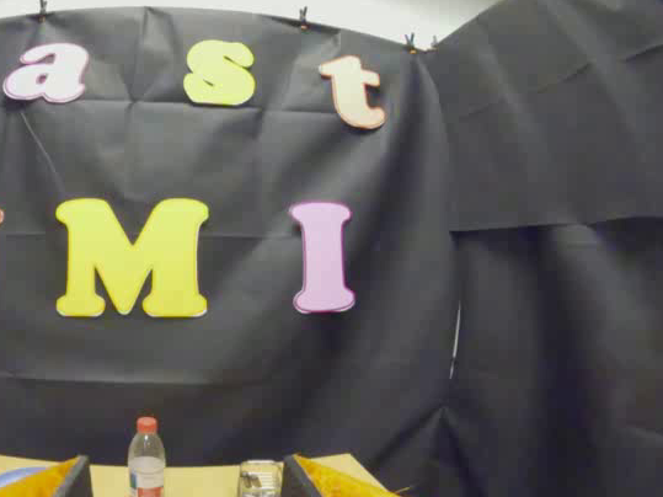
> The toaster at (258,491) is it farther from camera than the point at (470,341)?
No
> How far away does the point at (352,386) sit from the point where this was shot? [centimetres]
100.6 cm
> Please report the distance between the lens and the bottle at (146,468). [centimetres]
47.3 cm
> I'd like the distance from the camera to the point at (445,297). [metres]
1.050 m
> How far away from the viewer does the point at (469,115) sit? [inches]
40.2 in
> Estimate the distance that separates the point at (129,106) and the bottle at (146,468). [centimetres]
88.7 cm
